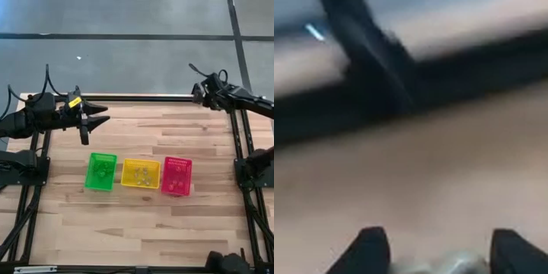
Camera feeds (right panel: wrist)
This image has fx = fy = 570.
nearer of the spot at (288,238) and the spot at (478,266):
the spot at (478,266)
depth of the spot at (505,6):
0.205 m
Distance (the spot at (478,266), the spot at (505,6)):
0.125 m
